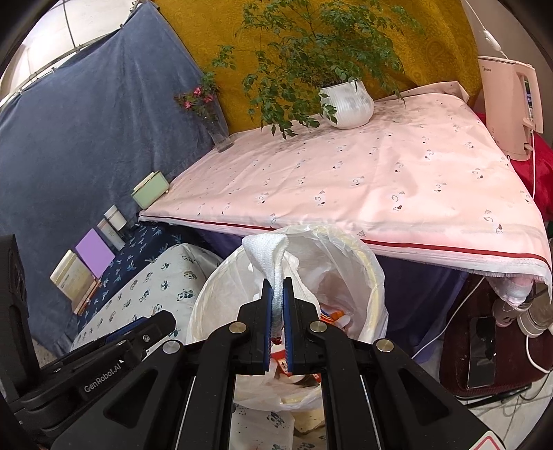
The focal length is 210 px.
Prompt: How far does the white glove near (273,256) lie from the point of view of this shot? Round it.
Response: 12cm

Prompt: camera to pixel (438,132) distance pls
Round it.
Response: 34cm

Prompt: What's the distance from my viewpoint to pixel (303,143)? Round it.
Response: 58cm

